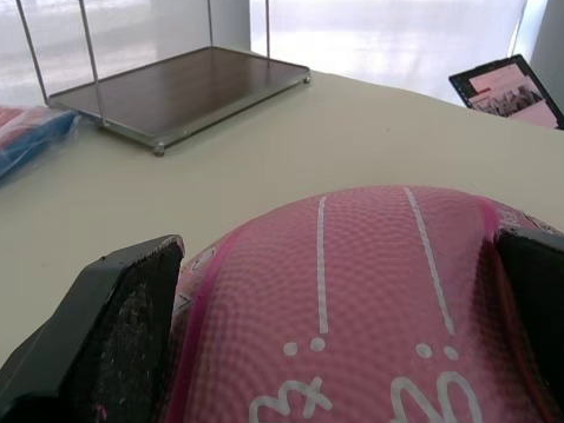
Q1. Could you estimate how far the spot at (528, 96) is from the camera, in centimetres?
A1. 101.4 centimetres.

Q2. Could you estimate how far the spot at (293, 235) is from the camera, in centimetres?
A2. 10.2 centimetres.

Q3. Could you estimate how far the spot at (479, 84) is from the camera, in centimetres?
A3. 95.8 centimetres.

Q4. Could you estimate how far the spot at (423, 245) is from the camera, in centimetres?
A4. 9.4 centimetres.

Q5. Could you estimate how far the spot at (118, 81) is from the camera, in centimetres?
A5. 61.6 centimetres.

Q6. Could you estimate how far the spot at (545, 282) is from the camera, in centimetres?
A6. 7.9 centimetres.

